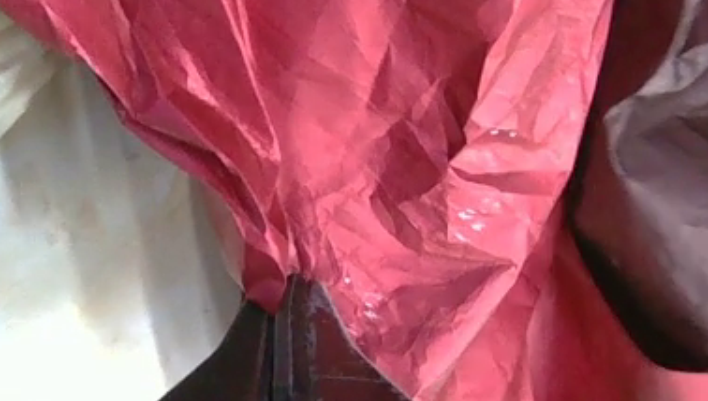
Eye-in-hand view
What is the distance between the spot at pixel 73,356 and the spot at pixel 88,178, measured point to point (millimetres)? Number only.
35
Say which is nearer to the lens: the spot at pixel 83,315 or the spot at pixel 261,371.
spot at pixel 261,371
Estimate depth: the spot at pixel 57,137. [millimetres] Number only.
130
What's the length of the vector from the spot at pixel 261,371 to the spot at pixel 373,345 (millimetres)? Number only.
73
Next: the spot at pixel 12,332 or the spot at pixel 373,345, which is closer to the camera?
spot at pixel 12,332
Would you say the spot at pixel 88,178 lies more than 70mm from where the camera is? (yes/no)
Yes
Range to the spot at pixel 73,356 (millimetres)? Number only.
147
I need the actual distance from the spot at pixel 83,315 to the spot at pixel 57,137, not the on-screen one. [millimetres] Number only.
35
